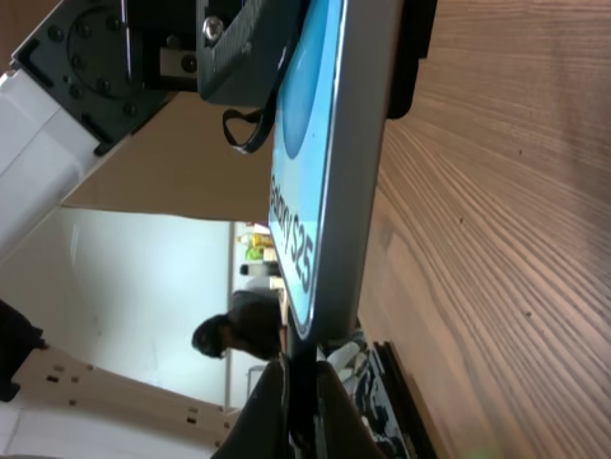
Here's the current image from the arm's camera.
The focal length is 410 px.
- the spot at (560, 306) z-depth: 23.5cm
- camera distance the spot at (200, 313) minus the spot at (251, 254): 46.4cm
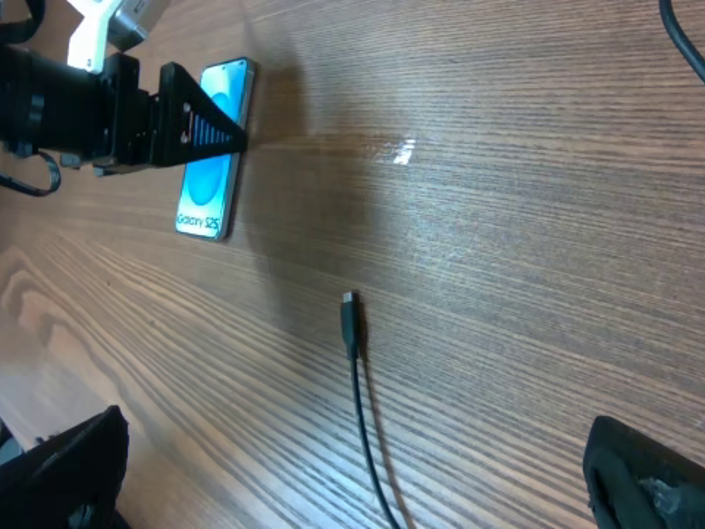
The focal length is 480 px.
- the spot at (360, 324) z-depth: 28.3cm
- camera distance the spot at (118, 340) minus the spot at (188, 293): 7.3cm
